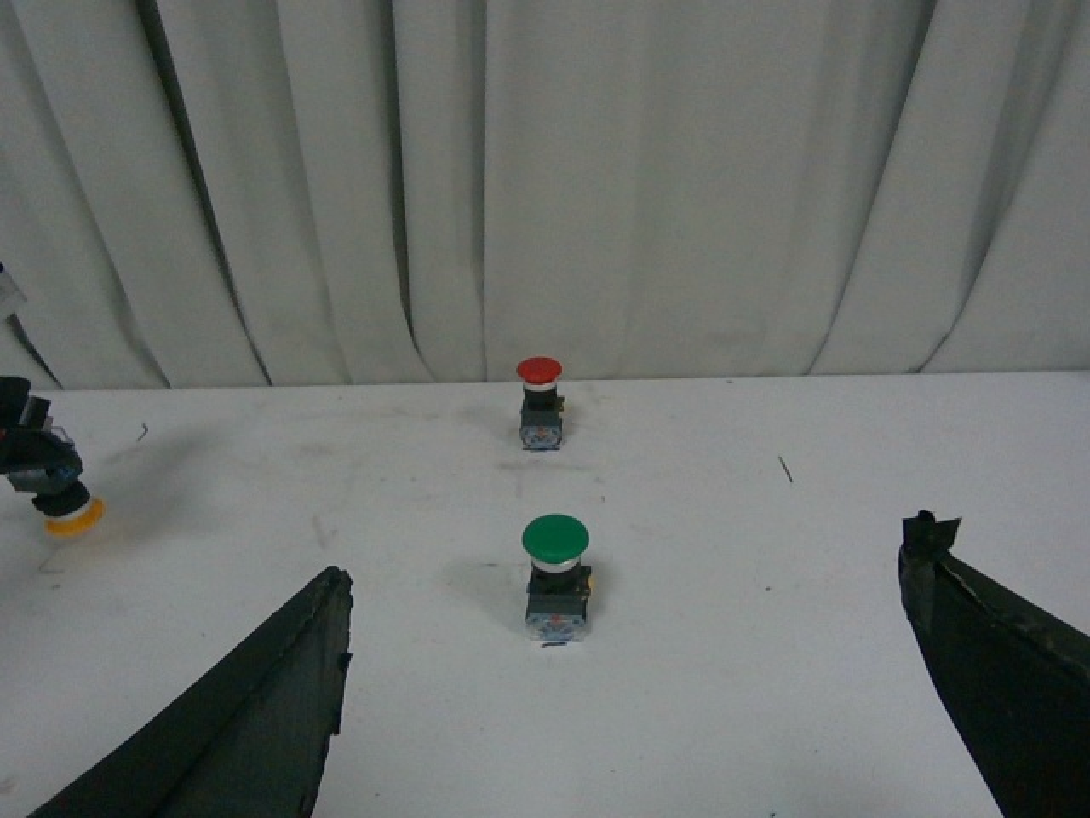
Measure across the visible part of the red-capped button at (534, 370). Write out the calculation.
True span ≈ 3.7 cm
Edge pixels: (516, 370), (561, 370)
Apparent span = 561 - 516 = 45 px
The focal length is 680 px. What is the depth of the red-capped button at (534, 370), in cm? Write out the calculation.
Distance = focal length * true span / apparent span = 680 * 3.7 / 45 = 55.9 cm
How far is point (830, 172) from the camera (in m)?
0.573
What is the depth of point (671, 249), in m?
0.616
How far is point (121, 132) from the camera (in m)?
0.549
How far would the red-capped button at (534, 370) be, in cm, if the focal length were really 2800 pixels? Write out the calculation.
Distance = focal length * true span / apparent span = 2800 * 3.7 / 45 = 230.2 cm
